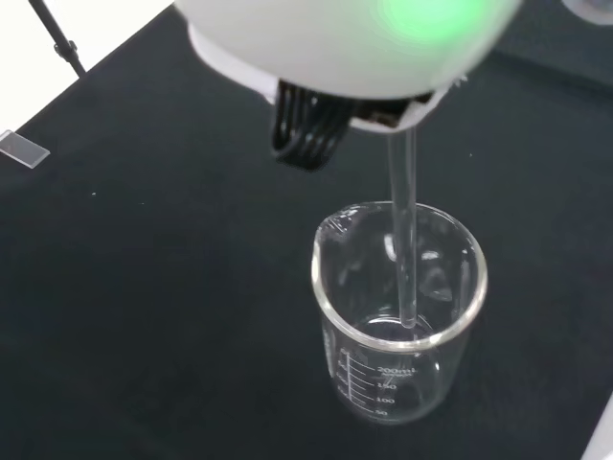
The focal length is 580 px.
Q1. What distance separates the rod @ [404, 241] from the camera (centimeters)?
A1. Approximately 25.7 cm

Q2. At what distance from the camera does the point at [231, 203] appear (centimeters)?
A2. Approximately 38.4 cm

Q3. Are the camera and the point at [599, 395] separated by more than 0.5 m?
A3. No

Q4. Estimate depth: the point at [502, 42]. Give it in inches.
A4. Approximately 17.8 in

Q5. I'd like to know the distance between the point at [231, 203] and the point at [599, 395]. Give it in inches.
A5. Approximately 9.3 in

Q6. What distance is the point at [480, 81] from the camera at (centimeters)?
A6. Approximately 42.9 cm

